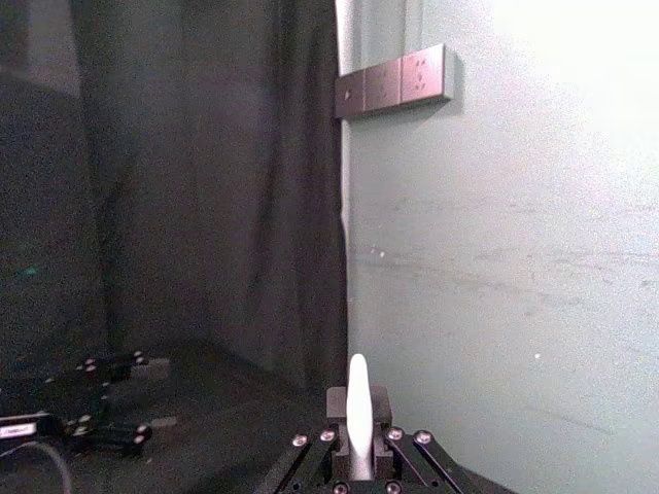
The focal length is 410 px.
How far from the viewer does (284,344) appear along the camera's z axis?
90.3 centimetres

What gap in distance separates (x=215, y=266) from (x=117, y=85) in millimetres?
373

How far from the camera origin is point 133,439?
12.07 inches

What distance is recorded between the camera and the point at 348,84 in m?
0.84

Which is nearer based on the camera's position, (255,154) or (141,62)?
(141,62)

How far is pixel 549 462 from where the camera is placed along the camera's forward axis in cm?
64.3

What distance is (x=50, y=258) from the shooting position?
675 millimetres

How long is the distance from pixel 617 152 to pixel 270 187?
1.983 ft

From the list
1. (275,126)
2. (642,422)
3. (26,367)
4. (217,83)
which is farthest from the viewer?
(275,126)

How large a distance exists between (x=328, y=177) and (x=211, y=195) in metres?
0.25

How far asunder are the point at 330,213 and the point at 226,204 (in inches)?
8.67

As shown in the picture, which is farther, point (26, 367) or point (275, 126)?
point (275, 126)

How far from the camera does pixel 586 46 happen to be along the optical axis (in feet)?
1.88

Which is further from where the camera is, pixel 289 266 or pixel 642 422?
pixel 289 266

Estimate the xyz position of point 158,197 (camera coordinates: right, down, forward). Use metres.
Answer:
(-0.323, -0.097, 0.765)

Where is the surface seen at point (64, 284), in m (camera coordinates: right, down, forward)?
(-0.455, 0.063, 0.692)

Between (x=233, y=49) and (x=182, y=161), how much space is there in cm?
24.1

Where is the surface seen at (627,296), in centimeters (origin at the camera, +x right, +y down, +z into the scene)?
(41.6, 6.8, 55.9)

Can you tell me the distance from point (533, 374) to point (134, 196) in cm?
75.8

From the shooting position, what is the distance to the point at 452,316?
74.9 centimetres

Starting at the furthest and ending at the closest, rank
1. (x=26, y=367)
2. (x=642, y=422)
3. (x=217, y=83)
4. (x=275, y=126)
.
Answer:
(x=275, y=126) > (x=217, y=83) > (x=26, y=367) > (x=642, y=422)

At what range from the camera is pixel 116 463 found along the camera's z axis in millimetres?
430

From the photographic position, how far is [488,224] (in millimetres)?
690
